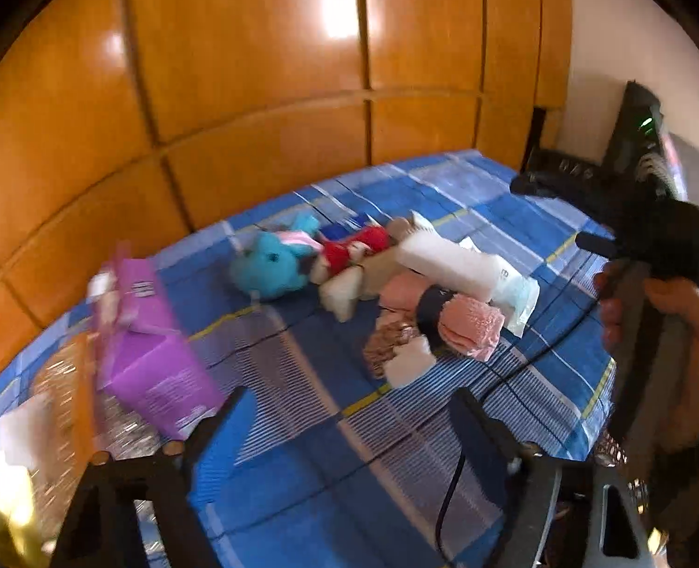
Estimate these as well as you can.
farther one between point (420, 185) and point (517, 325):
Point (420, 185).
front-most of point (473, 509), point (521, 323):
Point (473, 509).
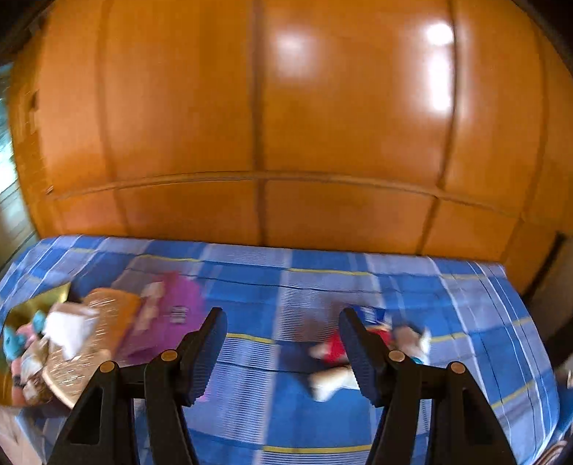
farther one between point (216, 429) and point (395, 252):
Point (395, 252).
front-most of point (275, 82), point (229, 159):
Point (275, 82).
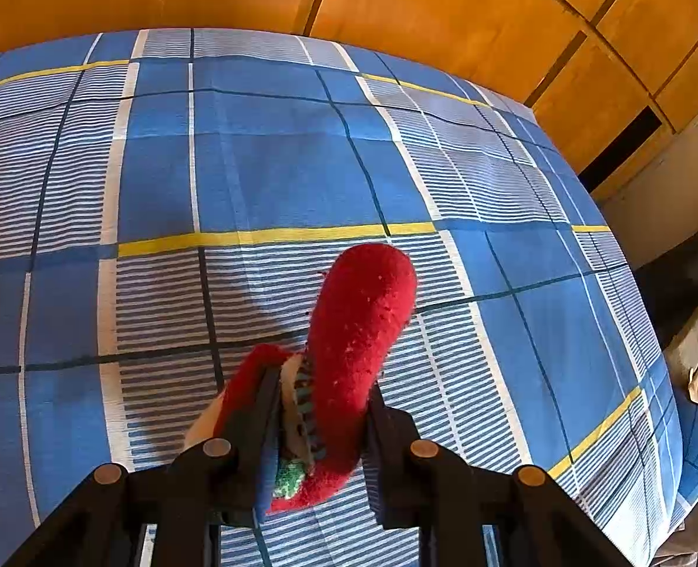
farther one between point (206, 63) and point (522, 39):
Point (522, 39).
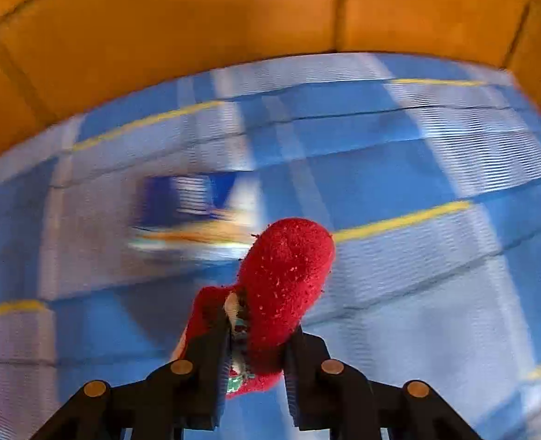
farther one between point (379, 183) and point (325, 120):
Point (325, 120).
